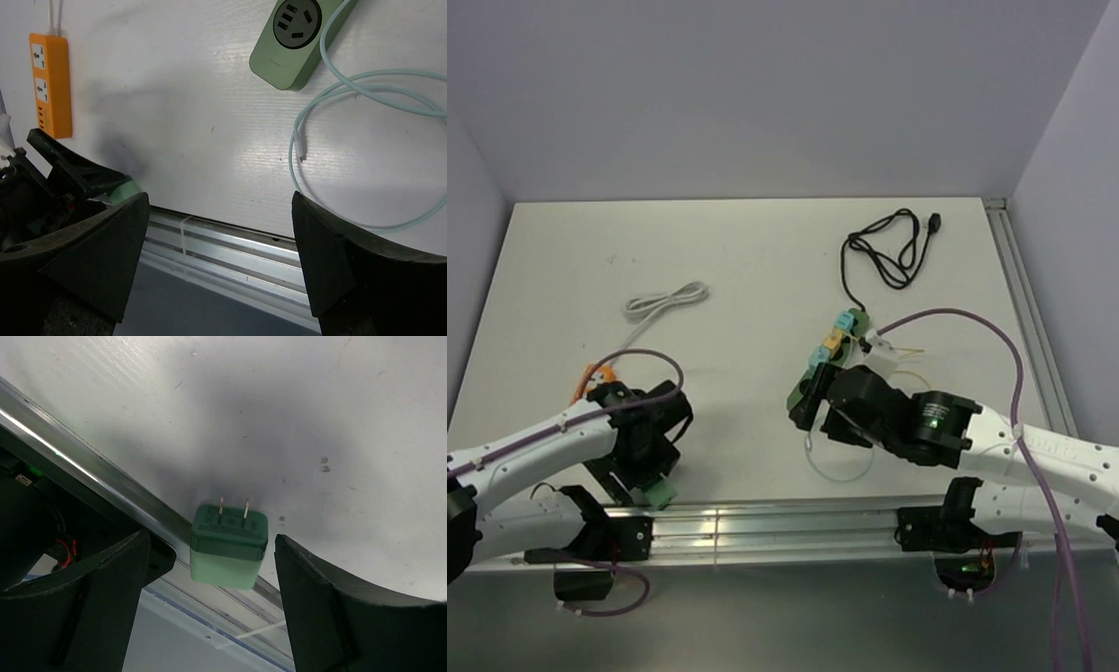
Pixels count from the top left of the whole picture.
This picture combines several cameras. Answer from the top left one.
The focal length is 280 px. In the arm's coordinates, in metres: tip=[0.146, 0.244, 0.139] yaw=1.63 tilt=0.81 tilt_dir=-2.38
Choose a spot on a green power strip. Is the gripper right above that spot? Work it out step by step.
Green power strip: pixel (293, 38)
Spot straight below the gripper: (301, 154)
Error right in the picture ≈ -0.004 m
Error up in the picture ≈ 0.093 m
Picture right, in the arm's axes = (cos(yaw), sin(yaw)) = (cos(1.63), sin(1.63)) = (-0.059, 0.998)
Picture up, in the arm's axes = (-sin(yaw), cos(yaw)) = (-0.998, -0.059)
Move = error right × picture right + error up × picture up = -0.004 × (-0.059, 0.998) + 0.093 × (-0.998, -0.059) = (-0.093, -0.009) m
New position = tip + move = (0.146, 0.244) + (-0.093, -0.009) = (0.053, 0.235) m
Length of the move = √((-0.093)² + (-0.009)²) = 0.093 m
Lined up (within 0.02 m)? 0.093 ≥ 0.02, so no
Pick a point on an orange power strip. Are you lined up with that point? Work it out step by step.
Orange power strip: pixel (50, 84)
Spot straight below the gripper: (301, 154)
Error right in the picture ≈ -0.384 m
Error up in the picture ≈ 0.063 m
Picture right, in the arm's axes = (cos(yaw), sin(yaw)) = (cos(1.63), sin(1.63)) = (-0.059, 0.998)
Picture up, in the arm's axes = (-sin(yaw), cos(yaw)) = (-0.998, -0.059)
Move = error right × picture right + error up × picture up = -0.384 × (-0.059, 0.998) + 0.063 × (-0.998, -0.059) = (-0.040, -0.387) m
New position = tip + move = (0.146, 0.244) + (-0.040, -0.387) = (0.106, -0.143) m
Length of the move = √((-0.040)² + (-0.387)²) = 0.389 m
Lined up (within 0.02 m)? 0.389 ≥ 0.02, so no
